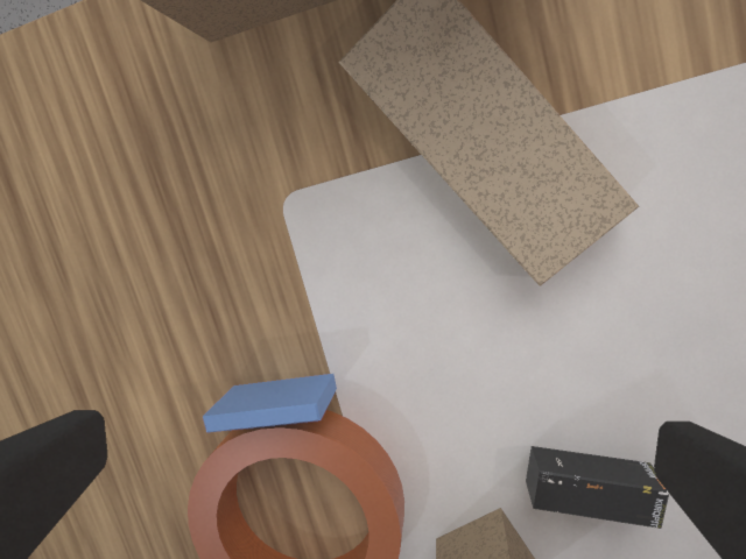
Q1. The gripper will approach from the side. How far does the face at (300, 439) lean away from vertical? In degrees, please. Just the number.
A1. 90

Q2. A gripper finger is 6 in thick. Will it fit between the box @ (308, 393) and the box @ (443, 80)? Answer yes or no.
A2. no

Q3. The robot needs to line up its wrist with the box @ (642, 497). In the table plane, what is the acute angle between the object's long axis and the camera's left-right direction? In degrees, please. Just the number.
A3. 4

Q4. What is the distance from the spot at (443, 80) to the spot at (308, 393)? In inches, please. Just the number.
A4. 6

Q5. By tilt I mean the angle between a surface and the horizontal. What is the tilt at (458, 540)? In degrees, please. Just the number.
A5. 90

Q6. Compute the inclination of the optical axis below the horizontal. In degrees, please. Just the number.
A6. 76

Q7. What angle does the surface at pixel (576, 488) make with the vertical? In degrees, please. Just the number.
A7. 90

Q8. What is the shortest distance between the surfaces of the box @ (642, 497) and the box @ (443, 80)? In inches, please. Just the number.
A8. 3

